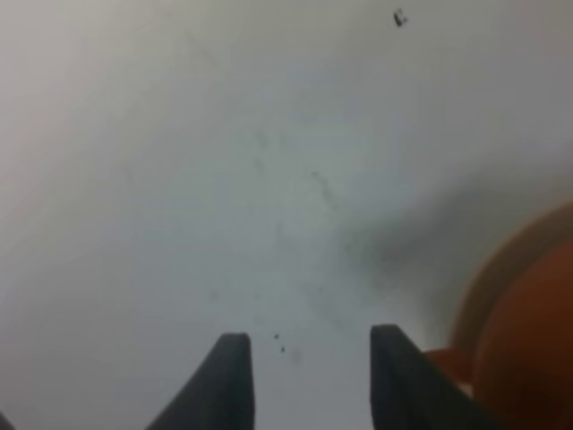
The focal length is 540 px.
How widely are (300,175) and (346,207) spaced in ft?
0.062

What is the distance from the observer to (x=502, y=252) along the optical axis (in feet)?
0.555

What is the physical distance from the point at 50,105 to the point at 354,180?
119mm

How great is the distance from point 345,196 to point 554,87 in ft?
0.226

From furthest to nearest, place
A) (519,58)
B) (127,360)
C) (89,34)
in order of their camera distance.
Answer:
(89,34), (519,58), (127,360)

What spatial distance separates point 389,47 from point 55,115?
0.127 m

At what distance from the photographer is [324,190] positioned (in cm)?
18.3

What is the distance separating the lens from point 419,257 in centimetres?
17.7

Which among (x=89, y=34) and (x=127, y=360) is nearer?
(x=127, y=360)

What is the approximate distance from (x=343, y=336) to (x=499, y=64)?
100 millimetres

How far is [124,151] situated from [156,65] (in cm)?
3.4

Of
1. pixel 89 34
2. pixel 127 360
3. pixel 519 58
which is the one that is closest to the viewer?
pixel 127 360

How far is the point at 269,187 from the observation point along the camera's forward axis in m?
0.189

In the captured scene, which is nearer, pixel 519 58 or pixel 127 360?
pixel 127 360

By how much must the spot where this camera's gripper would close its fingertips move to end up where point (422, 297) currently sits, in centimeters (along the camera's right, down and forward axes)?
(4.1, -0.3, 6.0)

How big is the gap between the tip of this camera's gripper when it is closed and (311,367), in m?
0.080

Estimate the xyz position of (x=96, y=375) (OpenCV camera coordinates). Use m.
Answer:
(-0.034, 0.028, 0.098)

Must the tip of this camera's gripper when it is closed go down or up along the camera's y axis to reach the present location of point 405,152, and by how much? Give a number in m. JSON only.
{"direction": "up", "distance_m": 0.050}

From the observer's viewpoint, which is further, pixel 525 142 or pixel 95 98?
pixel 95 98

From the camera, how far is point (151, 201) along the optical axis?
0.666 feet

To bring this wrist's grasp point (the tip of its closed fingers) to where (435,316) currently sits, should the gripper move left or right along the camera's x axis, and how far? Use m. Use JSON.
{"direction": "right", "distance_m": 0.046}

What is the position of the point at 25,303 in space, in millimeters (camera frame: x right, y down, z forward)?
(-109, 36, 229)

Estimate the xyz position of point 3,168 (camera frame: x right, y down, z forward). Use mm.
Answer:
(-114, -19, 220)

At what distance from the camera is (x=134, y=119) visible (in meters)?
0.199

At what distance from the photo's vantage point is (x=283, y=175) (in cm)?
18.6

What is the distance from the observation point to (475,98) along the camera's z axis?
0.539 feet

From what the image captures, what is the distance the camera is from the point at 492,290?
0.561ft
